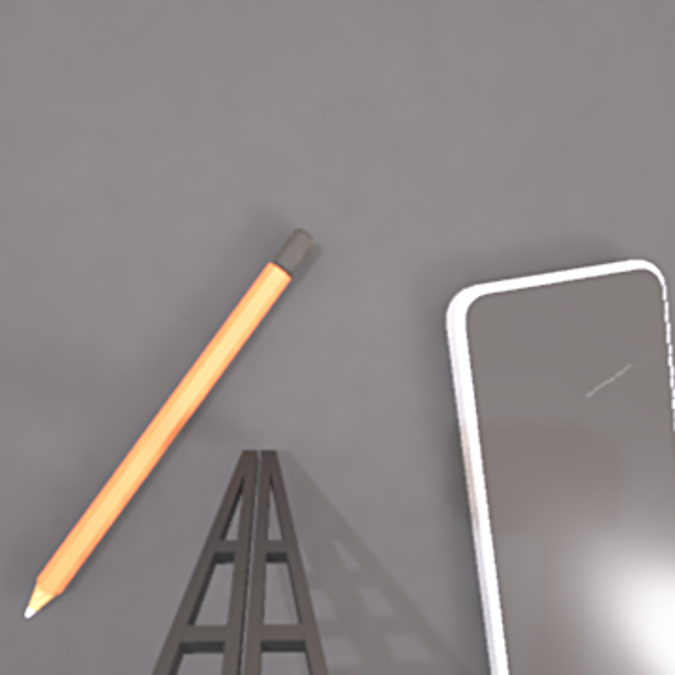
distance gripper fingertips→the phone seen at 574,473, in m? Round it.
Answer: About 0.10 m.
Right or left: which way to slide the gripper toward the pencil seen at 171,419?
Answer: Left.
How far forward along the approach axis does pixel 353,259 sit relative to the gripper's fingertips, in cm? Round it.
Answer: About 4 cm.
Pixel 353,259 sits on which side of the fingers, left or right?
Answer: Right.
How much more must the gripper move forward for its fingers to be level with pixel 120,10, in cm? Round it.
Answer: About 6 cm.
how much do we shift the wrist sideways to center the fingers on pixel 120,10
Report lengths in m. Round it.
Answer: Left: 0.04 m.
